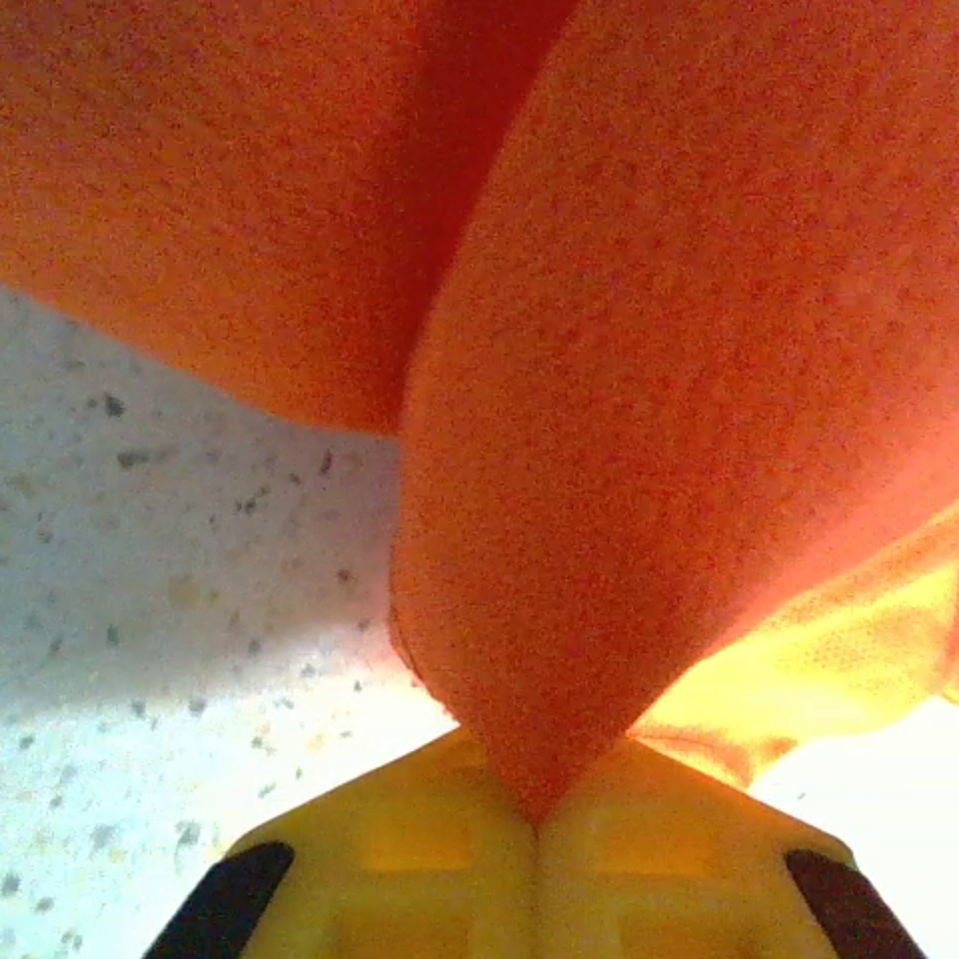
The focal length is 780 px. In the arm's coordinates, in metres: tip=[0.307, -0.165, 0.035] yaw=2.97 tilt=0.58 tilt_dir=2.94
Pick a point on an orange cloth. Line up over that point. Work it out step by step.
Orange cloth: at (746, 314)
Going straight down, the gripper lands at: (444, 651)
Offset right in the image ≈ 0.013 m
Offset up in the image ≈ 0.055 m
Image right, in the arm's axes = (cos(yaw), sin(yaw)) = (cos(2.97), sin(2.97)) = (-0.985, 0.171)
Image up, in the arm's axes = (-sin(yaw), cos(yaw)) = (-0.171, -0.985)
Move = offset right × image right + offset up × image up = 0.013 × (-0.985, 0.171) + 0.055 × (-0.171, -0.985) = (-0.022, -0.052) m
Target = tip + move = (0.307, -0.165) + (-0.022, -0.052) = (0.285, -0.217) m
Distance to move = √((-0.022)² + (-0.052)²) = 0.056 m
Lined up before the move (within 0.02 m)? 0.056 ≥ 0.02, so no
